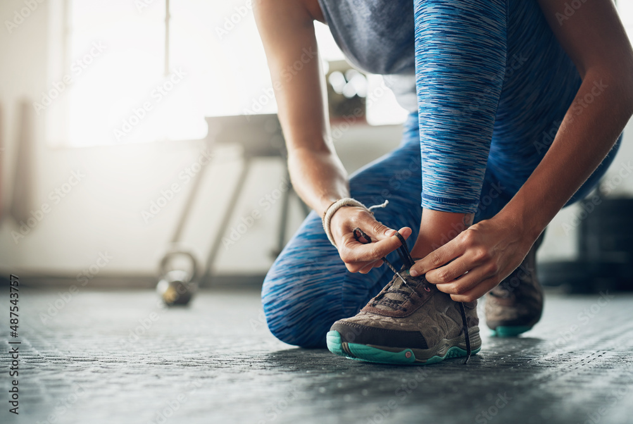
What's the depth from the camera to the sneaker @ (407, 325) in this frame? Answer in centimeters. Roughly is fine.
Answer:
100 cm
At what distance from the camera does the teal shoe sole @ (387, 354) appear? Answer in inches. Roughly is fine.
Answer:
39 in
